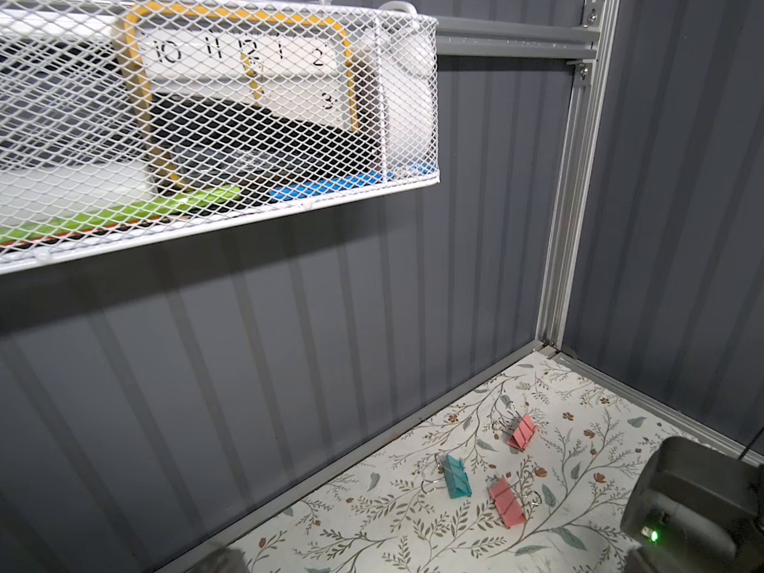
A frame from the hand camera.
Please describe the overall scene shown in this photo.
The photo shows the corner of an enclosure with dark grey, vertically striped walls and a metal frame. A white mesh basket holding various items hangs on the wall at the upper left. Below it, a few colourful binder clips lie on a surface with a leafy floral pattern, and part of a dark device is visible at the lower right.
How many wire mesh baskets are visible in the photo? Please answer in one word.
One
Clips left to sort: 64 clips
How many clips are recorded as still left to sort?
There are 64 clips left to sort.
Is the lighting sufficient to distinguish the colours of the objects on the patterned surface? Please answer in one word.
Yes
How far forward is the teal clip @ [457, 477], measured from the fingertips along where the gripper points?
0.311 m.
